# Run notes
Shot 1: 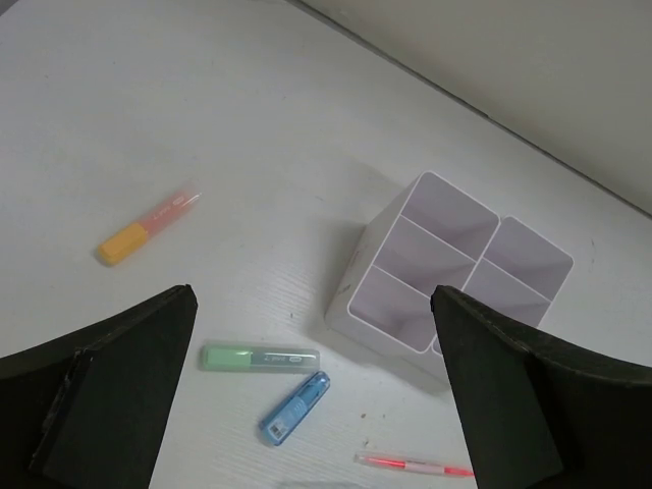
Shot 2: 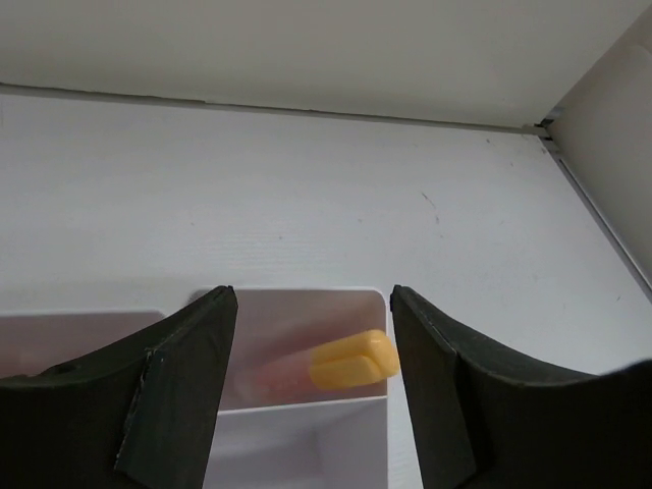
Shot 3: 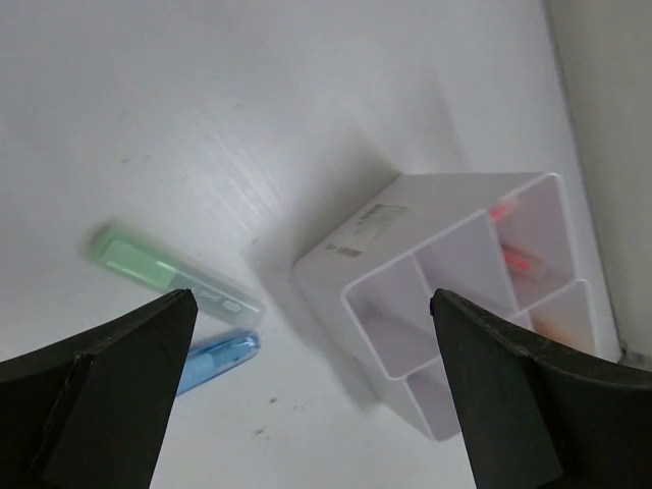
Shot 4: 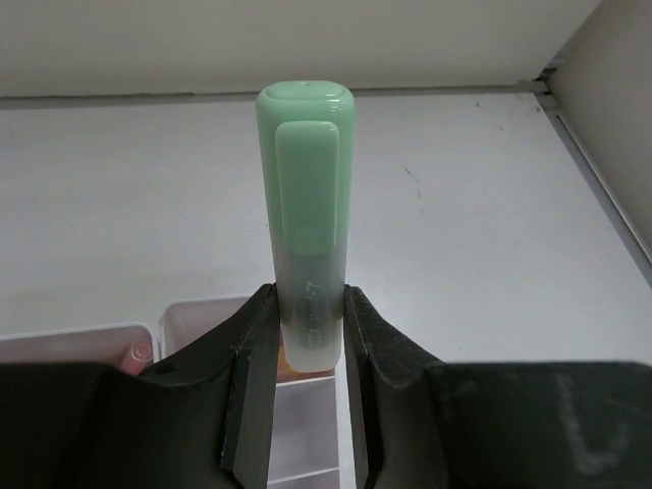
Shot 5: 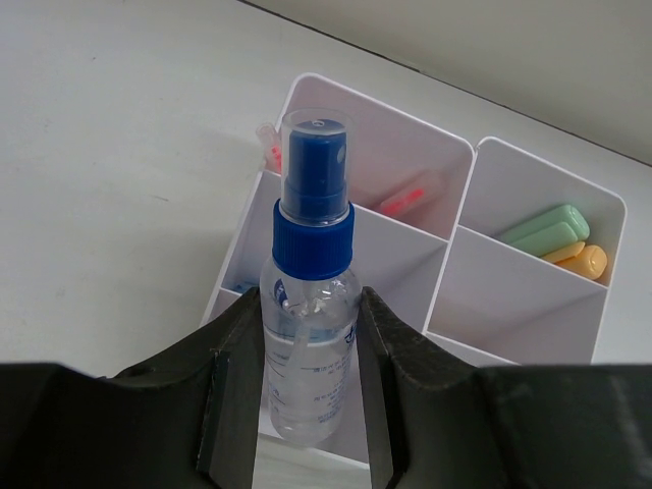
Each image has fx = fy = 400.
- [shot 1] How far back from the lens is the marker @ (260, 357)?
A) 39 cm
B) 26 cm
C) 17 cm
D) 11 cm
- A
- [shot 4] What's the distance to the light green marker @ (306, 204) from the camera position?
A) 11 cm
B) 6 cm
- A
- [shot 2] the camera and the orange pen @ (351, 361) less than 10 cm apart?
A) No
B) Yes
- A
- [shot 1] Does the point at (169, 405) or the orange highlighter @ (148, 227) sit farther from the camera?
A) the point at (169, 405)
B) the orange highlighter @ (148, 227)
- B
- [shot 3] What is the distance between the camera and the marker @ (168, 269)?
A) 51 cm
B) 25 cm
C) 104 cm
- B
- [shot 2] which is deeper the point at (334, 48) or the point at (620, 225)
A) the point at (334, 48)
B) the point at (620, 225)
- B
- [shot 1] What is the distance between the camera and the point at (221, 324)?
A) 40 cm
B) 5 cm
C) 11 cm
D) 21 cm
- A
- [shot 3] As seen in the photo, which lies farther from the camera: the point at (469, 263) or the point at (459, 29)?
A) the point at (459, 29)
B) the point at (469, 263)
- A
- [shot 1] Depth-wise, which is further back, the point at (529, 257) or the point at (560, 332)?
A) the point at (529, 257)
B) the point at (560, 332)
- B
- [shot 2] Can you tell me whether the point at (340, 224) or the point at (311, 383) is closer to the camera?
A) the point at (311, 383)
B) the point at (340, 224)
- A
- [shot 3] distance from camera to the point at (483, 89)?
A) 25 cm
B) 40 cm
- B
